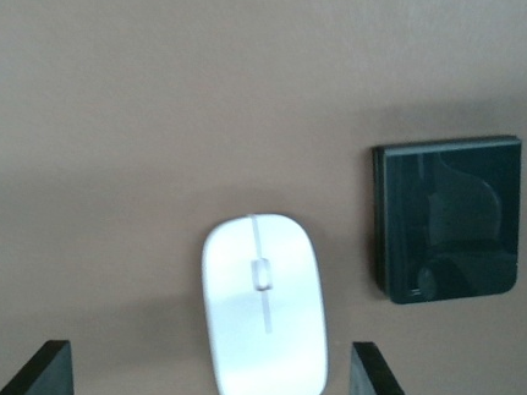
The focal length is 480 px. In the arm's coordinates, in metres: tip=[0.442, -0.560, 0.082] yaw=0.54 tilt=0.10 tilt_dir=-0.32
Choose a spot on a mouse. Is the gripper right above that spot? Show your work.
Mouse: at (259, 269)
Where the gripper would land: (210, 293)
Error right in the image ~ 0.024 m
Error up in the image ~ 0.011 m
Image right, in the arm's axes = (cos(yaw), sin(yaw)) = (cos(0.54), sin(0.54)) = (0.858, 0.514)
Image up, in the arm's axes = (-sin(yaw), cos(yaw)) = (-0.514, 0.858)
Move = error right * image right + error up * image up = 0.024 * (0.858, 0.514) + 0.011 * (-0.514, 0.858) = (0.015, 0.022) m
Target = tip + move = (0.442, -0.560) + (0.015, 0.022) = (0.457, -0.538) m
Distance to move = sqrt(0.015**2 + 0.022**2) = 0.027 m
Lined up (within 0.02 m)? 0.027 >= 0.02, so no
